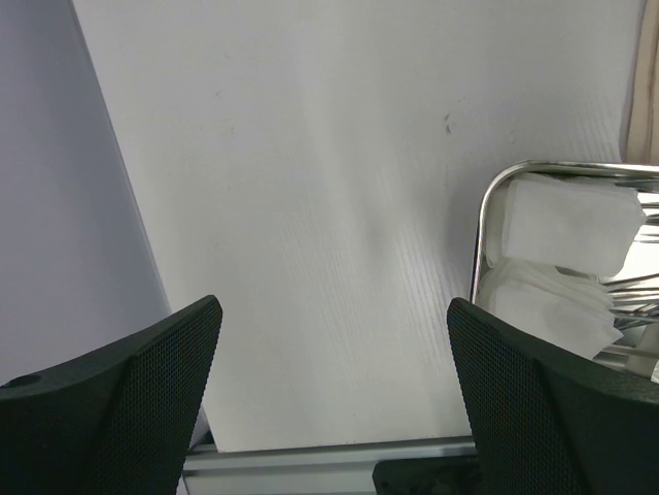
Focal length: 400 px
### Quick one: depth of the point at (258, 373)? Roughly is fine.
37 centimeters

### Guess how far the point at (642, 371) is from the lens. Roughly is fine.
26 centimeters

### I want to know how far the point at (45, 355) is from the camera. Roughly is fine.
32 centimeters

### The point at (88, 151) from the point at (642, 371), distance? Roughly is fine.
49 centimeters

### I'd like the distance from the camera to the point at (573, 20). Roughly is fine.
25 centimeters

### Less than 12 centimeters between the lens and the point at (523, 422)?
yes

